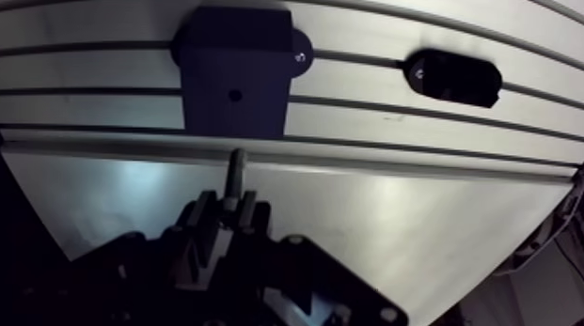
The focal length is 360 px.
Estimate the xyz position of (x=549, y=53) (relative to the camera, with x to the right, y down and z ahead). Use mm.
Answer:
(266, -115, 290)

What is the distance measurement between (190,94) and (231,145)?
0.443ft

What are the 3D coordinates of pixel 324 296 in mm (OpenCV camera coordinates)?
(10, 40, 103)

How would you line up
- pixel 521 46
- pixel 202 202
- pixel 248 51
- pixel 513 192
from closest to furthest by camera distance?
pixel 202 202, pixel 248 51, pixel 521 46, pixel 513 192

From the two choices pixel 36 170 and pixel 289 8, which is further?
pixel 36 170

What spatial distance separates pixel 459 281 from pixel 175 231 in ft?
2.103

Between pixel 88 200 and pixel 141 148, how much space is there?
127mm

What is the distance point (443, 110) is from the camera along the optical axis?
0.340 m

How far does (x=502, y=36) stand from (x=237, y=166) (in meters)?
0.272

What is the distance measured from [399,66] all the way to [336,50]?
6.3 cm

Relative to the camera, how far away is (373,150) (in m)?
0.381

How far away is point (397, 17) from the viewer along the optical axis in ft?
0.882

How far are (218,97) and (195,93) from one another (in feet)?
0.054

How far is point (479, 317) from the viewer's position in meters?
2.203

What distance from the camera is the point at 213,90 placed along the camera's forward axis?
236mm

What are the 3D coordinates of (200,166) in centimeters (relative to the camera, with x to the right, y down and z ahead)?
(-9.6, 0.4, 37.2)

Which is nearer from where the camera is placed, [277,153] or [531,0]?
[531,0]

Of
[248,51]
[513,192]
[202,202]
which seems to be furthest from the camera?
[513,192]

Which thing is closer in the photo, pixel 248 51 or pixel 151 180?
pixel 248 51

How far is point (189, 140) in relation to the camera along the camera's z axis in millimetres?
363

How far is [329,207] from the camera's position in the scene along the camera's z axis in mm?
430

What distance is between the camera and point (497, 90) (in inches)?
11.69

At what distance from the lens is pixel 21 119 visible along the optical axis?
323 millimetres
